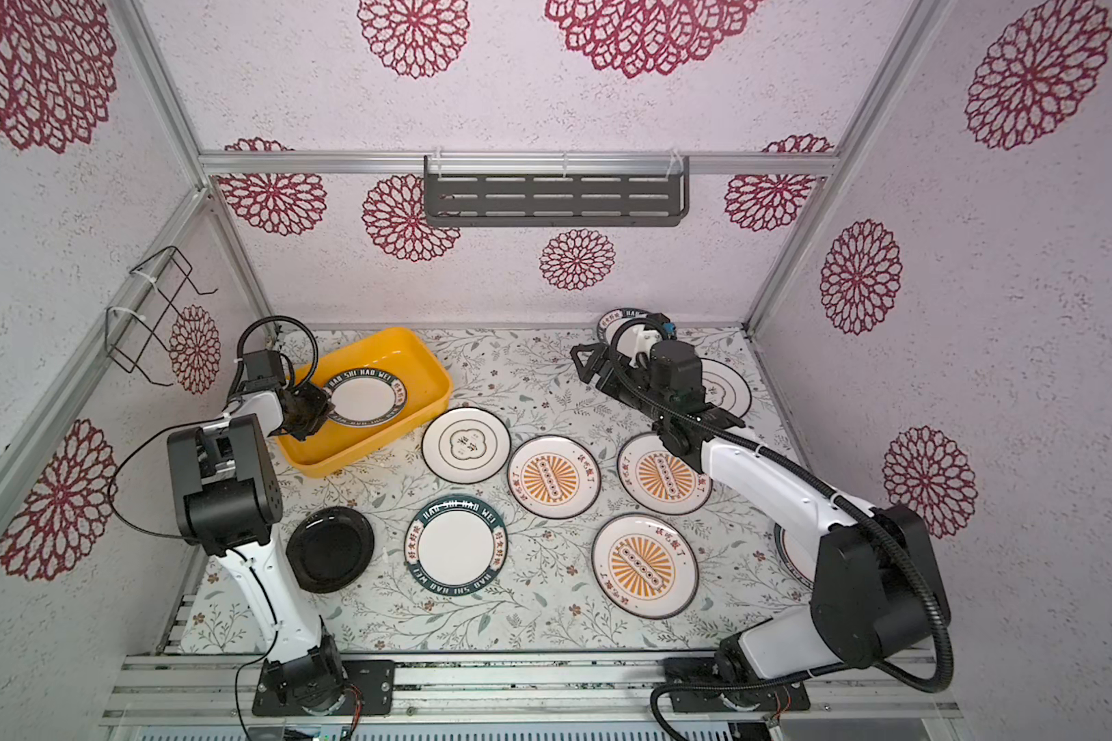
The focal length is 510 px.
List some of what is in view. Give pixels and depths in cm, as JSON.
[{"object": "medium orange sunburst plate", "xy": [555, 477], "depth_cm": 97.7}, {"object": "large green-rim lettered plate", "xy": [456, 545], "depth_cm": 88.9}]
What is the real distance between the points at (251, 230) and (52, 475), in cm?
60.9
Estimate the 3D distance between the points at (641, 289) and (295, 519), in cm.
91.0
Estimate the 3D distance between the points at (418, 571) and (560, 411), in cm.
43.6
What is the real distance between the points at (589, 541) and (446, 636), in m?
0.288
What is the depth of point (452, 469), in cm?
98.8
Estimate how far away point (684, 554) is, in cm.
87.6
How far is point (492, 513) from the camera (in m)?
0.918
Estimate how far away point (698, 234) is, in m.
1.108
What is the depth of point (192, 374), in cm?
96.7
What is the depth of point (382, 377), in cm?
112.9
